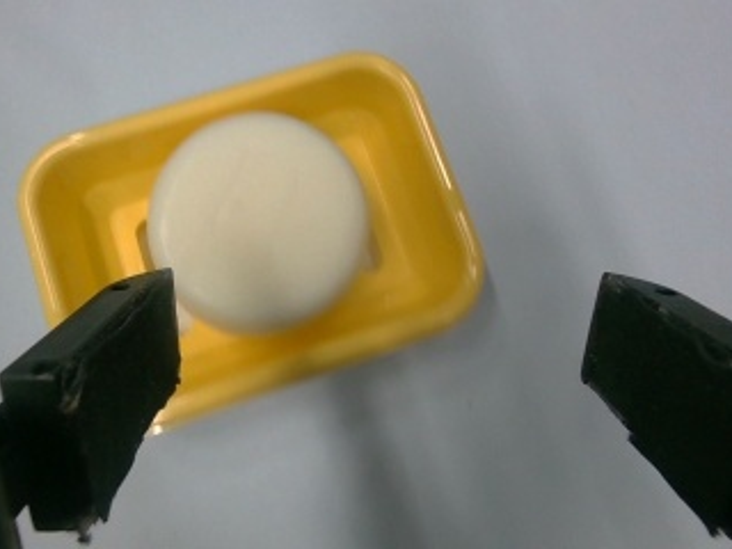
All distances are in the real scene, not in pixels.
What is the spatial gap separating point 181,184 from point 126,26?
100 mm

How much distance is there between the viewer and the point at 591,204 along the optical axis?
202mm

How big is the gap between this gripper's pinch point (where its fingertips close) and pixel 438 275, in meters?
0.058

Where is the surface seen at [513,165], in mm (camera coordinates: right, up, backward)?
(58, 43, -201)

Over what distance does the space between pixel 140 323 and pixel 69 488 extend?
22 millimetres

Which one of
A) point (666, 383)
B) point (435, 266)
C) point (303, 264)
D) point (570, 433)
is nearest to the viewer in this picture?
point (666, 383)

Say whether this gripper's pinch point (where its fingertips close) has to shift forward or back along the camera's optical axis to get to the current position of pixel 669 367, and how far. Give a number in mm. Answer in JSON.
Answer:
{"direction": "back", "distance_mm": 37}

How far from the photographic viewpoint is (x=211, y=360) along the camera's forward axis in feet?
0.527

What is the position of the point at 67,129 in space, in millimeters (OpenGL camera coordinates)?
(-114, 55, -180)

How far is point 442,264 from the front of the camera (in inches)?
6.46

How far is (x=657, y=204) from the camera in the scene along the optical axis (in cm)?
20.6

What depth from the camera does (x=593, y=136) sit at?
207 millimetres

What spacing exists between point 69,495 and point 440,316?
0.110 meters

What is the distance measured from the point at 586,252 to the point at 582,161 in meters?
0.037

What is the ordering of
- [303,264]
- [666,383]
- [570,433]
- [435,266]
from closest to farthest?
[666,383]
[303,264]
[435,266]
[570,433]

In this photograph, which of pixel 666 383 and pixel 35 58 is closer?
pixel 666 383

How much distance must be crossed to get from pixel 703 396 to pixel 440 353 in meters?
0.118

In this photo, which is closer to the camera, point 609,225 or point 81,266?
point 81,266

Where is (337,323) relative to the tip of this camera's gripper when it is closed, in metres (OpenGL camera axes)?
(-0.010, -0.009, -0.047)

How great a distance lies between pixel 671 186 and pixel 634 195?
0.016 meters

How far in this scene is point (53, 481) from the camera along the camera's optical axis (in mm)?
57

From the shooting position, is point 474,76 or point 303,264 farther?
point 474,76

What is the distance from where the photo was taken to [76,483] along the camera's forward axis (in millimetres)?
58

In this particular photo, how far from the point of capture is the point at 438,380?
18.5 centimetres

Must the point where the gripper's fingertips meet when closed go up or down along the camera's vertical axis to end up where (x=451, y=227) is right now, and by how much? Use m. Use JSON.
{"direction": "up", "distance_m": 0.021}

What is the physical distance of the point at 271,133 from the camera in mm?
141

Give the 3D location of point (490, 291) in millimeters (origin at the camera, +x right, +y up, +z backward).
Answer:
(47, -6, -192)
